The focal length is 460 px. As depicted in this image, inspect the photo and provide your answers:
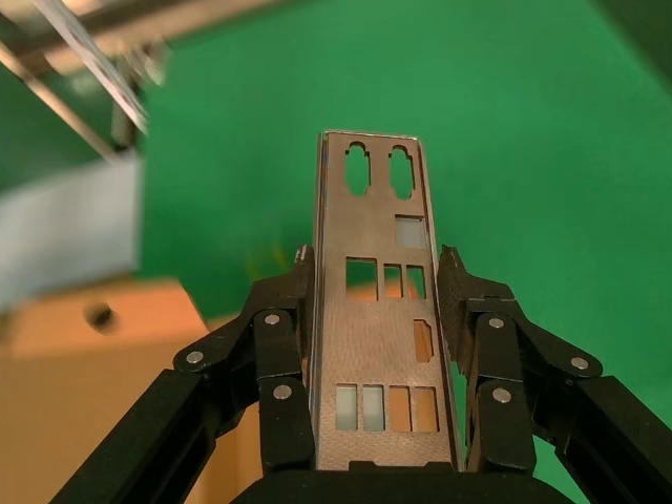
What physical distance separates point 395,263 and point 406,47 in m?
0.45

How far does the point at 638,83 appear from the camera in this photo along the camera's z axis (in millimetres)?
430

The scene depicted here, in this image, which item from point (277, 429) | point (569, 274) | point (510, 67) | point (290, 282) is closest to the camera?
point (277, 429)

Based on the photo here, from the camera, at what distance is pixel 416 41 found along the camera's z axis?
0.54 metres

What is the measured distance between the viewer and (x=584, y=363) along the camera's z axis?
0.11m

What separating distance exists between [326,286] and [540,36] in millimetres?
479

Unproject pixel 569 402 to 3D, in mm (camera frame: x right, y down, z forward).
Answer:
(54, 35, 103)

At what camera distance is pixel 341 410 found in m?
0.14

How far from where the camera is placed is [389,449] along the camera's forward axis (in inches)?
5.24

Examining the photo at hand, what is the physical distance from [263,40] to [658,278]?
53.2 centimetres

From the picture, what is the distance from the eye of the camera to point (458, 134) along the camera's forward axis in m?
0.46

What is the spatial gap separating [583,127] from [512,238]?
0.14m

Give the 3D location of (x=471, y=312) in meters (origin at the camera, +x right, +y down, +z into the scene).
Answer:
(0.038, 0.017, 0.127)

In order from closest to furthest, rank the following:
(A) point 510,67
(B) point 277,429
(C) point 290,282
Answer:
(B) point 277,429 → (C) point 290,282 → (A) point 510,67

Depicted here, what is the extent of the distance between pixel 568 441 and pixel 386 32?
0.56 m

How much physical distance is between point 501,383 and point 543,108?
0.43m

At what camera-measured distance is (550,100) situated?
45.2 centimetres

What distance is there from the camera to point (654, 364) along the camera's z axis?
0.31 meters

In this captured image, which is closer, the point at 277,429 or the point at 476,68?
the point at 277,429

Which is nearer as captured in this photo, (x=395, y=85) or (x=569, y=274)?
(x=569, y=274)

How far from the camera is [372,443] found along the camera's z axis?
134 millimetres

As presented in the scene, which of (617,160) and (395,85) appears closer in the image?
(617,160)

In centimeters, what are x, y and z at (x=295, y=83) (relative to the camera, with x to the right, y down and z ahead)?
(-4.8, -20.3, 55.5)
